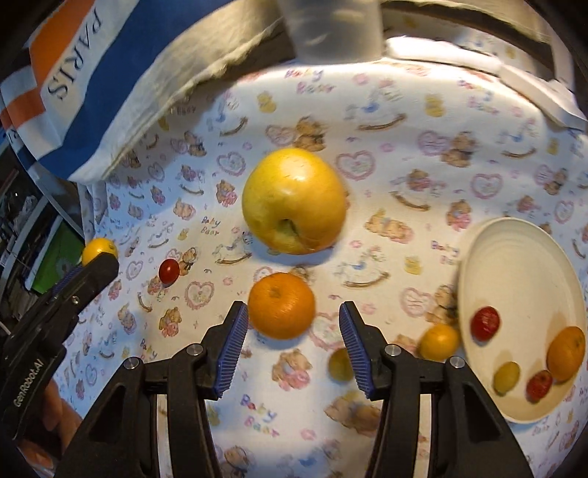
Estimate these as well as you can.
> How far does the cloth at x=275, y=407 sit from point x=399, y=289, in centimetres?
13.7
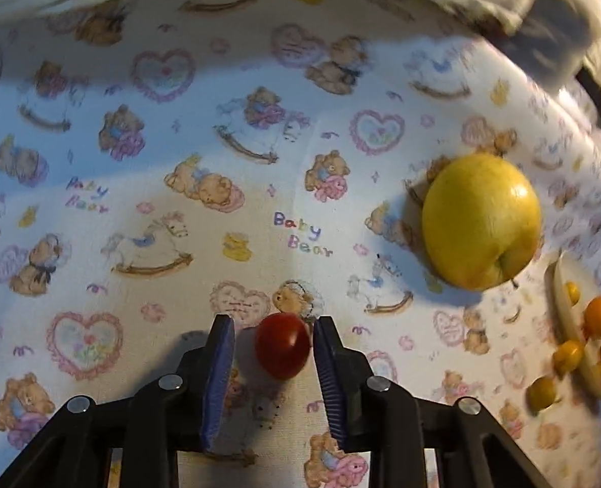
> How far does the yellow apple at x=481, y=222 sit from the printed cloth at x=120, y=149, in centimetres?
21.2
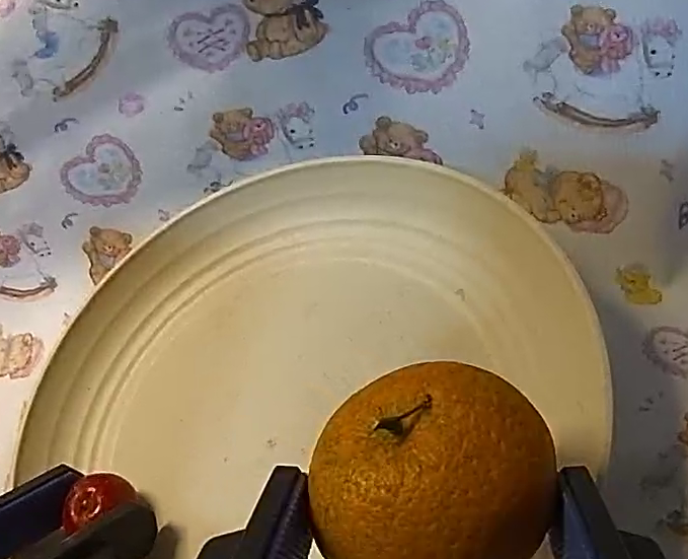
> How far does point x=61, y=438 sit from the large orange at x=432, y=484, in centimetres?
16.4
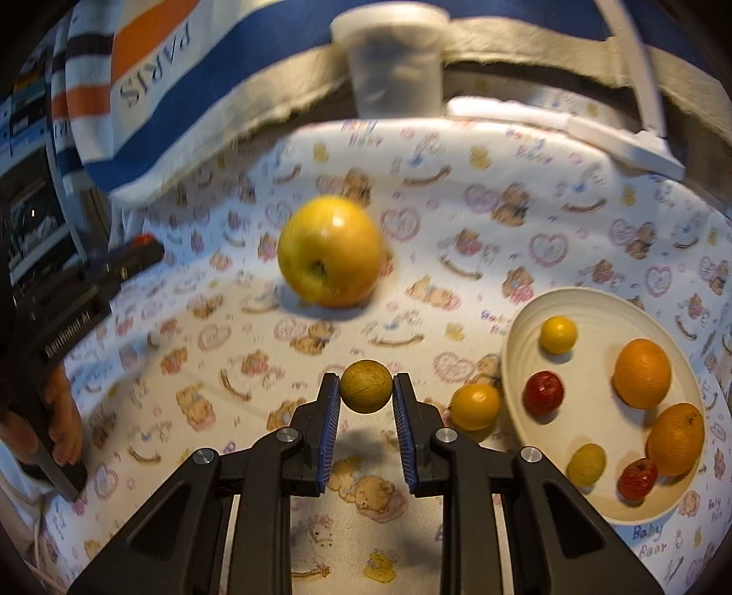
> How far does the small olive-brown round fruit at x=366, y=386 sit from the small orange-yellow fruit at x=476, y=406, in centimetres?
6.8
